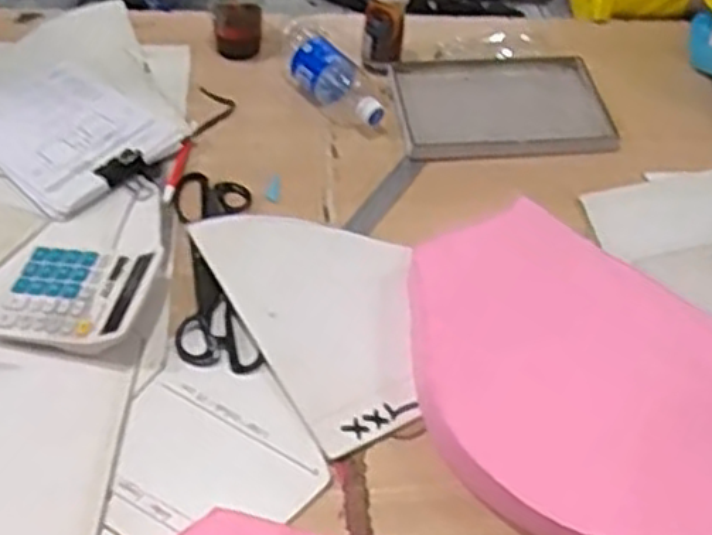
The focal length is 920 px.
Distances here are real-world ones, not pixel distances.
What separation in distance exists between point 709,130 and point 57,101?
0.83 m

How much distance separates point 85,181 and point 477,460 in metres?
0.54

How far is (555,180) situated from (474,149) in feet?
0.33

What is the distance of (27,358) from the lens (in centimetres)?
85.4

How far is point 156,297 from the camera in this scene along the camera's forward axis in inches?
35.50

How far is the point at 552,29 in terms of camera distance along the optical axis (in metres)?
1.37

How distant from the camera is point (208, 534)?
0.71 m

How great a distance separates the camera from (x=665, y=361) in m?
0.85

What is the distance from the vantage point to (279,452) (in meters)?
0.82

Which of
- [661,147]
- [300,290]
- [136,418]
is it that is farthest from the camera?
[661,147]

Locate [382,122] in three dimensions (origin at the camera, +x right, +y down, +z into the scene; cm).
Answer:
(3.3, -17.8, 113.1)

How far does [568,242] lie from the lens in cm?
96.2

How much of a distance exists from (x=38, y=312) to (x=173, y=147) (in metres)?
0.27

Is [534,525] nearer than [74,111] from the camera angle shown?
Yes

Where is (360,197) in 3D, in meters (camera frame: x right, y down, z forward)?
(0.005, -0.079, 1.046)

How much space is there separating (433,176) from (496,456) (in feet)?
1.31

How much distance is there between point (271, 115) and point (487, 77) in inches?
11.36

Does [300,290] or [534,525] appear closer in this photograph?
[534,525]

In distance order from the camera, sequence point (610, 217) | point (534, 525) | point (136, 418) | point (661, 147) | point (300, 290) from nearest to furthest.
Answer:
1. point (534, 525)
2. point (136, 418)
3. point (300, 290)
4. point (610, 217)
5. point (661, 147)

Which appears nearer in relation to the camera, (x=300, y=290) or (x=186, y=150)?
(x=300, y=290)

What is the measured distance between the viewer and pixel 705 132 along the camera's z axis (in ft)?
3.97

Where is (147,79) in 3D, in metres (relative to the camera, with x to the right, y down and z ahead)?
(-0.262, -0.236, 1.166)

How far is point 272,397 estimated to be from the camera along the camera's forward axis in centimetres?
85.2
